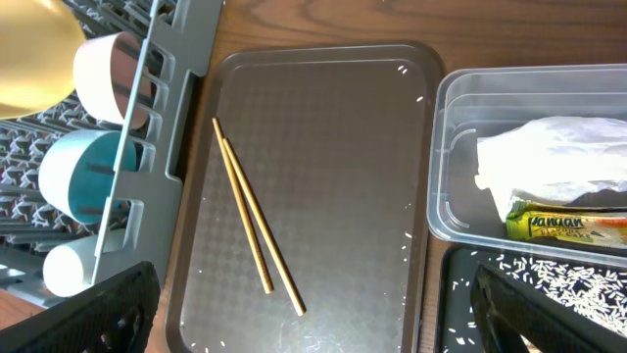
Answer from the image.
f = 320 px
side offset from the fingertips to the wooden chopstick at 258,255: 6.4 cm left
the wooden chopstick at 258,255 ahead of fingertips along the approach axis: 23.4 cm
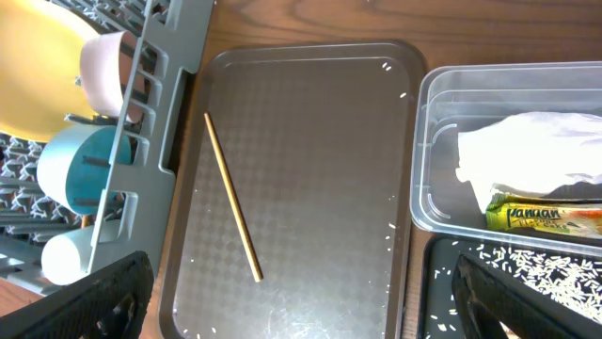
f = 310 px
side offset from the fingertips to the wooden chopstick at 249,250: 6.2 cm left
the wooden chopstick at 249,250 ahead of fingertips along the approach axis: 22.9 cm
